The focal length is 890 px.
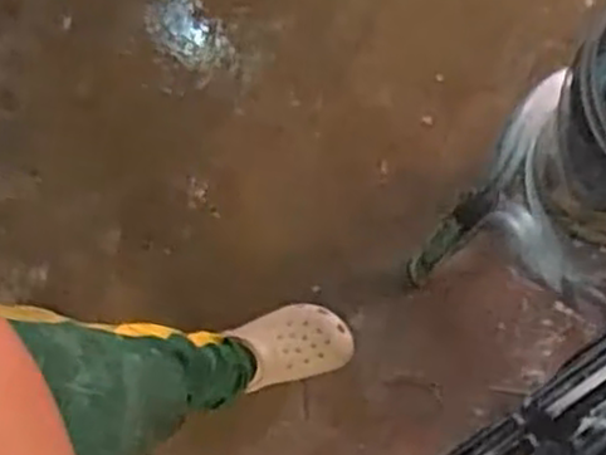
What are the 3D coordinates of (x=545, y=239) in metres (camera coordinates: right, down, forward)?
(0.295, 0.016, 1.083)

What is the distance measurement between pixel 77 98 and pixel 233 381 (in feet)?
2.037

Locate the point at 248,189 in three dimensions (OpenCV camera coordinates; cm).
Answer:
(-9.7, -6.5, 161.4)

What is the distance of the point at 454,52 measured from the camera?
170.2cm

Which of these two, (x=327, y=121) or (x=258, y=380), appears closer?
(x=258, y=380)

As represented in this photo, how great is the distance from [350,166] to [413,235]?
173 mm

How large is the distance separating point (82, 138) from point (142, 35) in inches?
8.46

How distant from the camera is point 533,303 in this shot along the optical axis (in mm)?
1500

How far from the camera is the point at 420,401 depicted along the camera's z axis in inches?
56.95

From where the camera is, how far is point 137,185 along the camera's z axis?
5.244 ft

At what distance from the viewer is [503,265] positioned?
152.8 centimetres

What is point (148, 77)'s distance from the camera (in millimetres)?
1651

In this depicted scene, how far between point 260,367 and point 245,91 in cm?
54.6

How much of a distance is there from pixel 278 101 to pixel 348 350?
500 millimetres

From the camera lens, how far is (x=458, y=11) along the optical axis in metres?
1.727

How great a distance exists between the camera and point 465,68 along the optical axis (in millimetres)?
1705

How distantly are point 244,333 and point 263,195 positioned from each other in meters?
0.328

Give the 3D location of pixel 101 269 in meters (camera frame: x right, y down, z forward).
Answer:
(-0.351, 0.076, 1.562)

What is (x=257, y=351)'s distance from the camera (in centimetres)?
135.6
